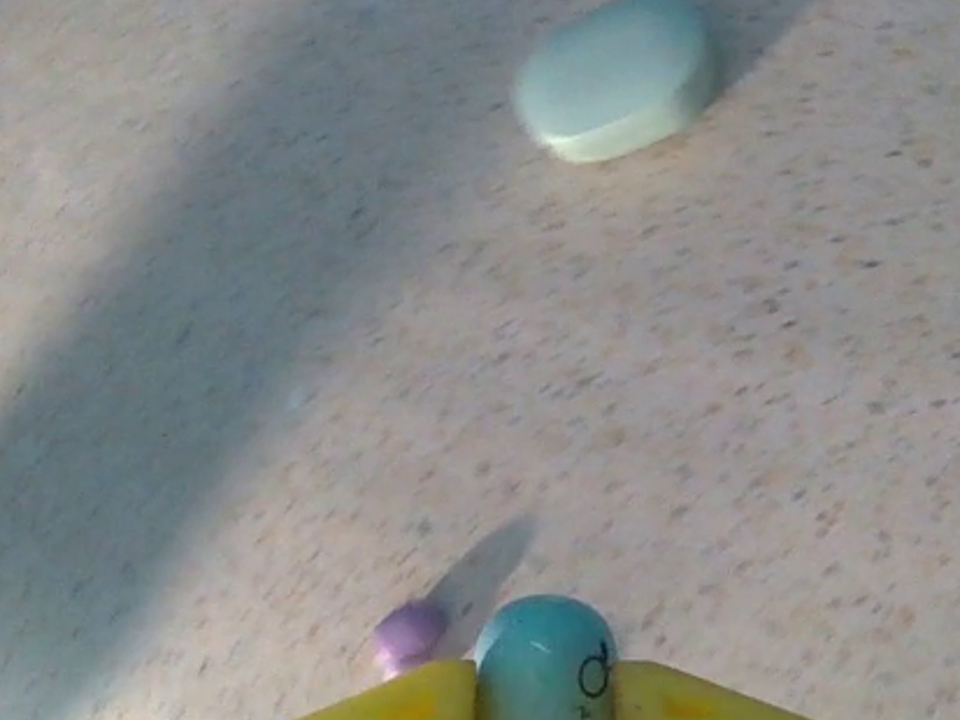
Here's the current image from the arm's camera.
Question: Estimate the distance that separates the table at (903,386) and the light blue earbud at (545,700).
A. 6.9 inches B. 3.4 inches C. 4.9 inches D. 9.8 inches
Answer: A

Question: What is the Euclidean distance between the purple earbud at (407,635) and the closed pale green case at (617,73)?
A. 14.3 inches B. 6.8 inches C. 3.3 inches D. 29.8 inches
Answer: B

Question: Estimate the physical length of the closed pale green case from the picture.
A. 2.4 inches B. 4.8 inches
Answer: A

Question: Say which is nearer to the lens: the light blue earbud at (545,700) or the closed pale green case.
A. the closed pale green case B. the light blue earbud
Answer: B

